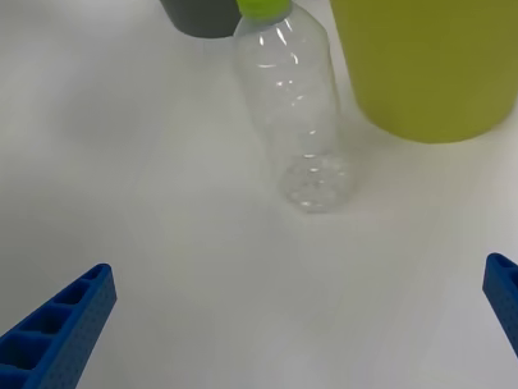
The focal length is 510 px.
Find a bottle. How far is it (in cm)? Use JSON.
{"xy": [284, 68], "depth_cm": 30.2}
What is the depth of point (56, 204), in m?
0.470
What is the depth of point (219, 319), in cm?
37.1
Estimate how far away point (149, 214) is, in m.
0.447
